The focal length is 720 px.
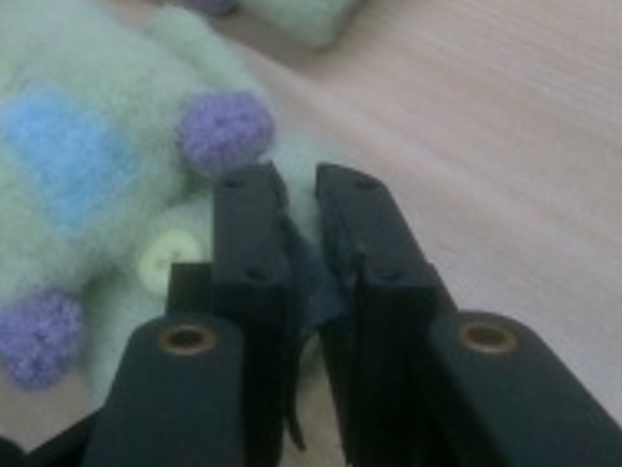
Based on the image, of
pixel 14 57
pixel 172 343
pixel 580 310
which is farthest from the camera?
pixel 580 310

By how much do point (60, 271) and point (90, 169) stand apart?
14 millimetres

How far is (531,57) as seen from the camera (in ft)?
0.561

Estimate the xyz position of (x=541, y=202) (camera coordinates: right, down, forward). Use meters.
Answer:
(0.047, -0.007, 0.155)

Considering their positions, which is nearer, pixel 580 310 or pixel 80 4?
pixel 80 4

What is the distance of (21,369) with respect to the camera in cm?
8.6

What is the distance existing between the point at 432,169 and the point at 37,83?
0.298 ft

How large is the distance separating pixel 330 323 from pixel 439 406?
0.074ft

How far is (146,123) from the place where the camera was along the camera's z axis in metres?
0.094

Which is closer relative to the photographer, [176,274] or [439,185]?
[176,274]

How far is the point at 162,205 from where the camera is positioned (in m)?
0.096

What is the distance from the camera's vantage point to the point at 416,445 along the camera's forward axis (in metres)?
0.078

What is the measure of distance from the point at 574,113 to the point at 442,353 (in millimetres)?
110

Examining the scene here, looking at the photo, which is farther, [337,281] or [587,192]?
[587,192]

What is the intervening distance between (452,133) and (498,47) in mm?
26

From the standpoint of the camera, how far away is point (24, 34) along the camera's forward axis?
0.367 feet

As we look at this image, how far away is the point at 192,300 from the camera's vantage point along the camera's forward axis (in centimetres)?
8.1

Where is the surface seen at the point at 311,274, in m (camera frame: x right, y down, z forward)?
(0.000, 0.005, 0.090)

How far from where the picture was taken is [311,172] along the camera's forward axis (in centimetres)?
10.4

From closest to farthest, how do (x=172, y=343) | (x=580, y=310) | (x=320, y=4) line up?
(x=172, y=343) → (x=580, y=310) → (x=320, y=4)

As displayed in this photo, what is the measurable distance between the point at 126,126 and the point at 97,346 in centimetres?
3.0

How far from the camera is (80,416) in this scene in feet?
0.461

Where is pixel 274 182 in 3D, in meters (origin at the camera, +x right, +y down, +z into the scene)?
(-0.005, -0.007, 0.094)
